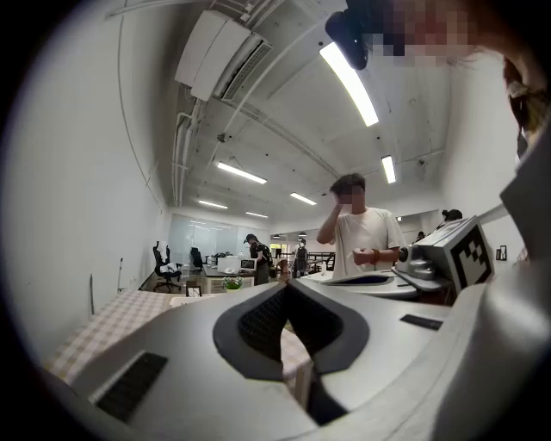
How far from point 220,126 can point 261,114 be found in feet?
2.987

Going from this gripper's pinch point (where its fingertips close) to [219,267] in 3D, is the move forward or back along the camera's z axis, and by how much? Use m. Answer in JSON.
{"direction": "forward", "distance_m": 1.746}

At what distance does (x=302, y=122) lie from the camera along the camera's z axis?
1734 mm

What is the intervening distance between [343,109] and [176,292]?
4364 millimetres

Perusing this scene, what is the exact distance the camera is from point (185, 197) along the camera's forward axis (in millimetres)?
4159

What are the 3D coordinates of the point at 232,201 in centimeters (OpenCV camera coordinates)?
(-198.9, -63.3, 505.4)

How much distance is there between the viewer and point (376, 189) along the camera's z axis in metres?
3.184

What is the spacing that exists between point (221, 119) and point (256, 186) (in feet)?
7.931

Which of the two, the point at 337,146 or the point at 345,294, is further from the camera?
the point at 337,146

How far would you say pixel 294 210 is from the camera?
16.956 feet

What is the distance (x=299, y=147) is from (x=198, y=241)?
14.542ft

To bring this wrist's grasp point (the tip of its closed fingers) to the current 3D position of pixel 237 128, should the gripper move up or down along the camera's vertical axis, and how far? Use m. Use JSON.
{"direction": "up", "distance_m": 1.676}

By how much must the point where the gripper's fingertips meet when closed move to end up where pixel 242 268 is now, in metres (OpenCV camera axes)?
(-0.659, 0.794, 1.938)

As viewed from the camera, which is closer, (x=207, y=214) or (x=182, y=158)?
(x=182, y=158)

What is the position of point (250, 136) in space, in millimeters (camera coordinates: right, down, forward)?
(-583, -1555, 2234)

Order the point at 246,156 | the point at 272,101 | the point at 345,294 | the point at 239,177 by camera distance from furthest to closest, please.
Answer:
the point at 239,177
the point at 246,156
the point at 272,101
the point at 345,294

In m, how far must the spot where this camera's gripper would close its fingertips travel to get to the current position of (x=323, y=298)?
0.044

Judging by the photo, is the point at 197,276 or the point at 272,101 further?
the point at 197,276

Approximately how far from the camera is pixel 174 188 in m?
2.749

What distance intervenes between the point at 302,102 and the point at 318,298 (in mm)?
2100

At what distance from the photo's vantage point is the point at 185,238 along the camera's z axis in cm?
396.4

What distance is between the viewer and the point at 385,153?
203.8 centimetres

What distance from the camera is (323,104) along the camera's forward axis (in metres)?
1.409

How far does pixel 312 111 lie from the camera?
1536mm

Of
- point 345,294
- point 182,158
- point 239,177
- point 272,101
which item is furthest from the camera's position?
point 239,177

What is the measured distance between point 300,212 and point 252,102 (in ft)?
13.275

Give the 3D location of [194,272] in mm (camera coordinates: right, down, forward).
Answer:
(-2899, 1832, 3683)
